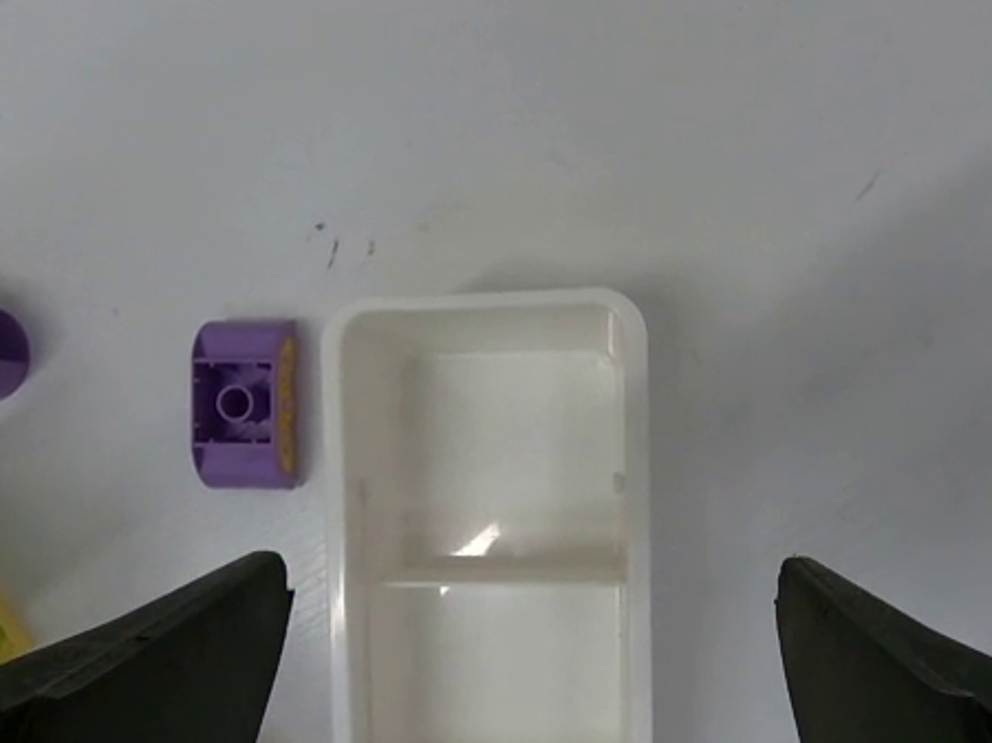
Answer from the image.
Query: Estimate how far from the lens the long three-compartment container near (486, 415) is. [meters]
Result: about 0.319m
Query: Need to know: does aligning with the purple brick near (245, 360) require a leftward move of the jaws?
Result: yes
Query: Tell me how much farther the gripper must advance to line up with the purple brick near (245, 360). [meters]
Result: about 0.144m
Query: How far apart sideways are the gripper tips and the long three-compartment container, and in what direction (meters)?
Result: left 0.023m
